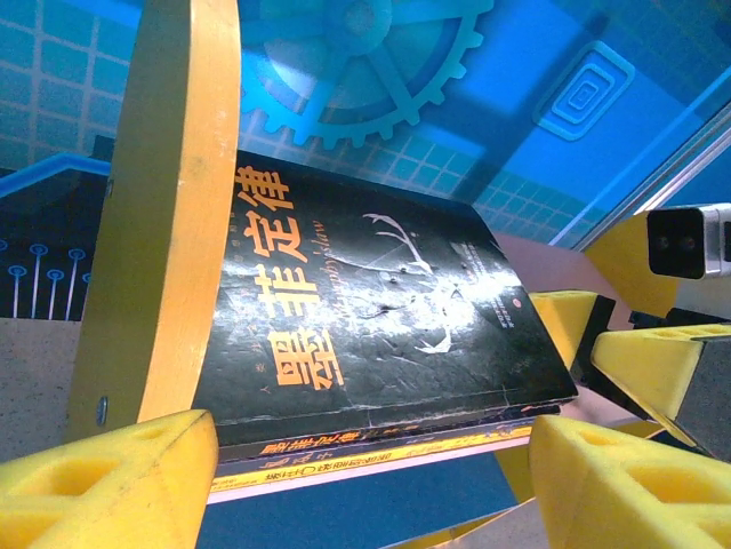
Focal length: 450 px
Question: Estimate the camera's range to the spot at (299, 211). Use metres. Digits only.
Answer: 0.215

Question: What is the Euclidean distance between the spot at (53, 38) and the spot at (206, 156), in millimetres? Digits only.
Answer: 383

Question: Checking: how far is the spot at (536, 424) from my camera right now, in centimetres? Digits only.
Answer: 9.0

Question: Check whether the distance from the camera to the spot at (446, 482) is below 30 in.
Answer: yes

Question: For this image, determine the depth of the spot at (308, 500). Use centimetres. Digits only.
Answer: 44.0

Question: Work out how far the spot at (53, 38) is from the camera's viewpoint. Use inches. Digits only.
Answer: 14.2

